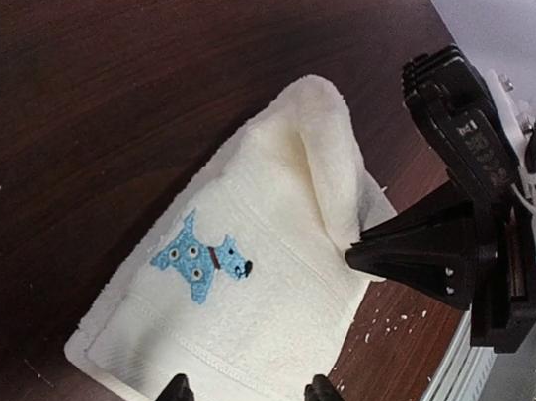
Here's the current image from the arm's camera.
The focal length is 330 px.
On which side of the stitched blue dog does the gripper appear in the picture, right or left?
Right.
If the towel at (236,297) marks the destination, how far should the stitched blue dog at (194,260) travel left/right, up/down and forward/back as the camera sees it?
Right 1.8 cm, down 1.9 cm and forward 1.0 cm.
